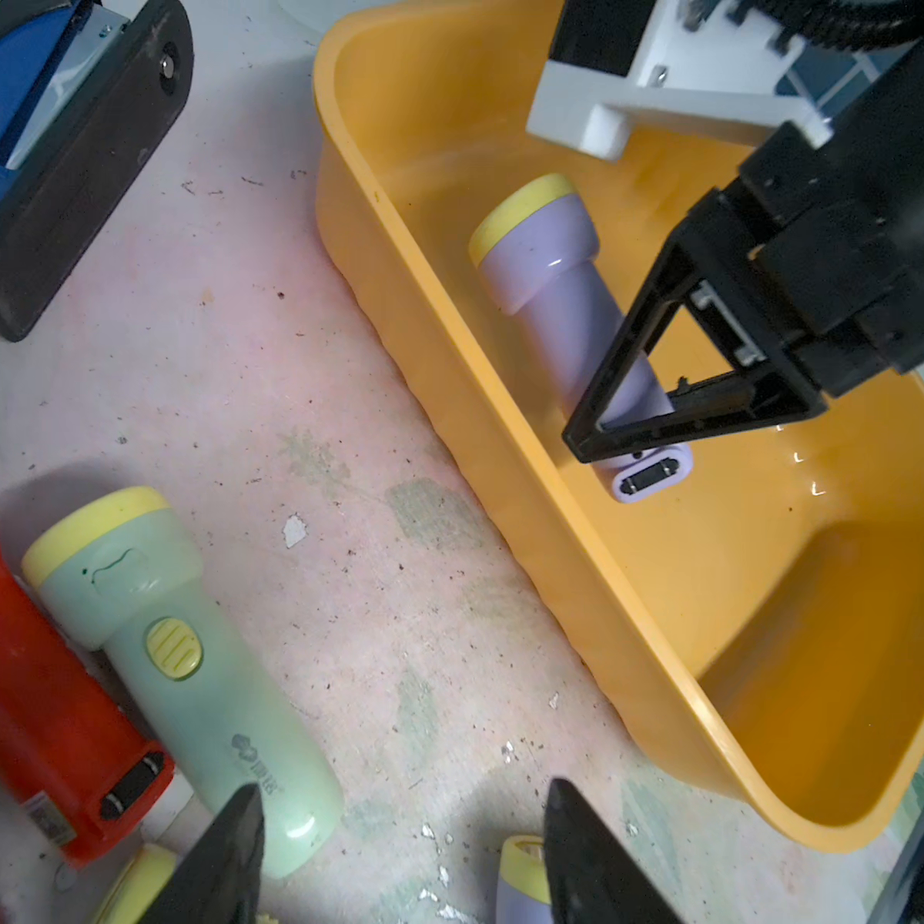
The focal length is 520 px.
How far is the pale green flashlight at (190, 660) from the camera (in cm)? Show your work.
True size ≈ 12.1 cm
Endpoints: (72, 513), (330, 835)
Size in pixels = sqrt((330 - 72)^2 + (835 - 513)^2) = 413 px
Depth = focal length * true size / size in pixels = 520 * 12.1 / 413 = 15.2 cm
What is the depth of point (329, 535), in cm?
22.1
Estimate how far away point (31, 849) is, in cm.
16.3
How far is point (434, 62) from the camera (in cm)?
24.1
